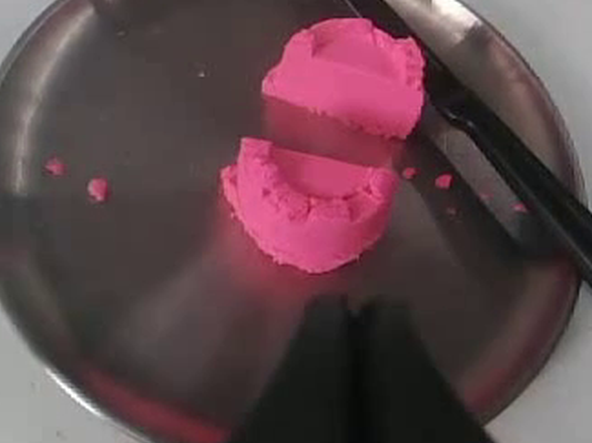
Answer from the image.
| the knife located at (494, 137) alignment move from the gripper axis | 64 millimetres to the right and 74 millimetres down. |
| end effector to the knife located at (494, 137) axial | 272 millimetres. |
